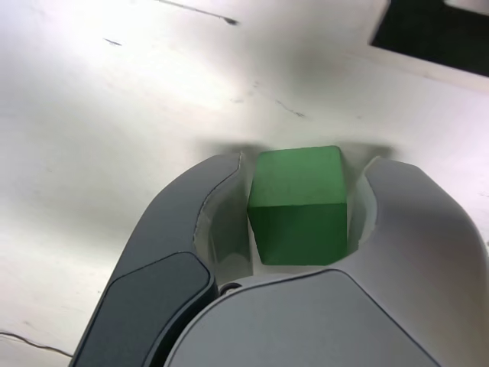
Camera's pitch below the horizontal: 49 degrees
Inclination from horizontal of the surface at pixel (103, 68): 0 degrees
